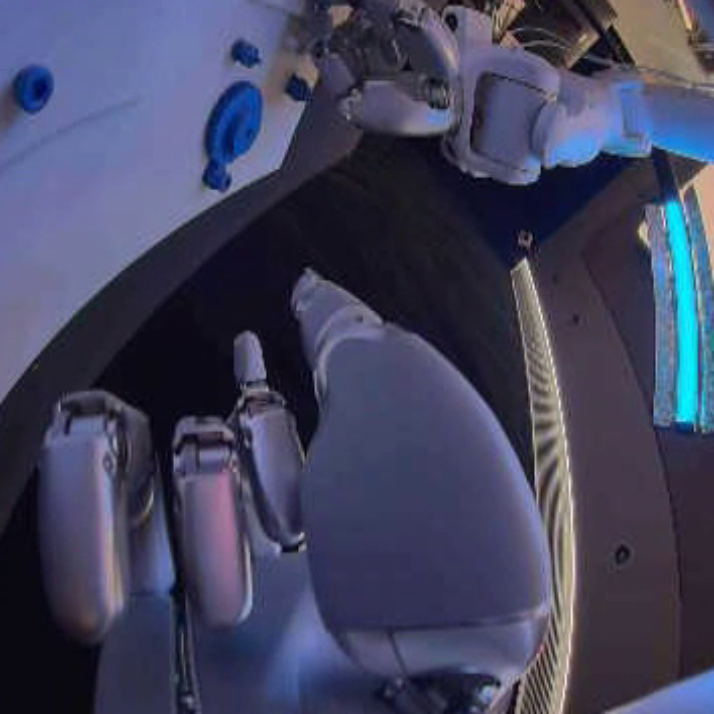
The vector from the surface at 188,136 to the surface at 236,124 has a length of 4.0 cm.
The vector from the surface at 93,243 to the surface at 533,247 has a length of 328.3 cm.
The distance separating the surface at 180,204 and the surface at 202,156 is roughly 4.0 cm.
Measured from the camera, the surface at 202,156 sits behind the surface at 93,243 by 6.4 cm.
